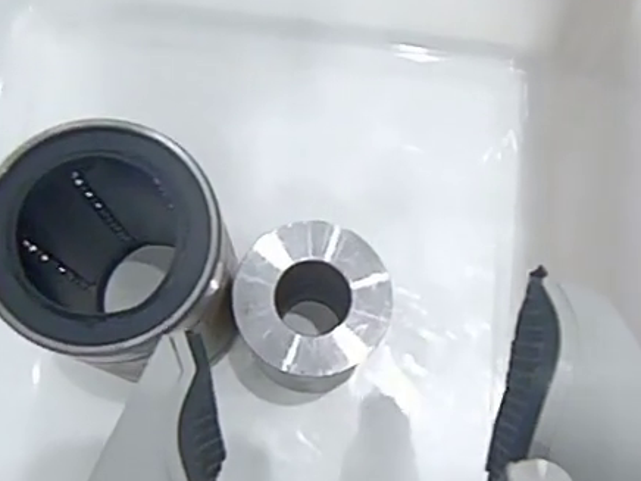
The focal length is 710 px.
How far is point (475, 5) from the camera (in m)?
0.22
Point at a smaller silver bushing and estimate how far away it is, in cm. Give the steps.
Position in the image: (313, 296)
Endpoints: (252, 244), (367, 358)
Span in the image = √((367 − 252)² + (358 − 244)²) = 162 px
Actual span ≈ 3.9 cm
Distance from the camera = focal length × actual span / span in the image = 710 × 3.9 / 162 = 17.1 cm
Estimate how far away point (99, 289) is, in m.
0.21
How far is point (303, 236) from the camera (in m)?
0.17
